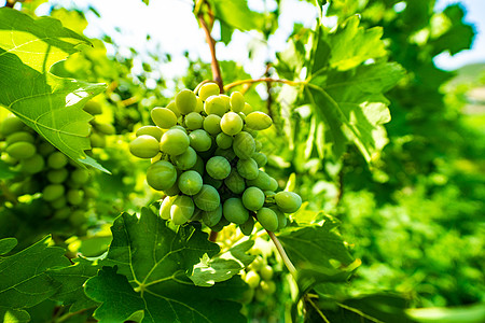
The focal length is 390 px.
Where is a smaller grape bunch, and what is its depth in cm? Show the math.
Position in the image: (211, 163)
Endpoints: (157, 107), (276, 229)
Span in the image = sqrt((276 - 157)^2 + (229 - 107)^2) = 170 px
Physical span: about 11.2 cm
Depth = focal length * physical span / span in the image = 390 * 11.2 / 170 = 25.7 cm
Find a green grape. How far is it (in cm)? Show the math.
Position in the image: (161, 176)
Endpoints: (147, 181), (176, 170)
Span in the image = sqrt((176 - 147)^2 + (181 - 170)^2) = 31 px
Physical span: about 1.9 cm
Depth = focal length * physical span / span in the image = 390 * 1.9 / 31 = 23.9 cm
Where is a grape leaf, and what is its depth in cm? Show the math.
Position in the image: (316, 246)
Endpoints: (278, 238), (351, 256)
Span in the image = sqrt((351 - 278)^2 + (256 - 238)^2) = 75 px
Physical span: about 6.2 cm
Depth = focal length * physical span / span in the image = 390 * 6.2 / 75 = 32.2 cm
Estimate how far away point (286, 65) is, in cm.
45.0
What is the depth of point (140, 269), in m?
0.28
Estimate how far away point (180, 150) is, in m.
0.24
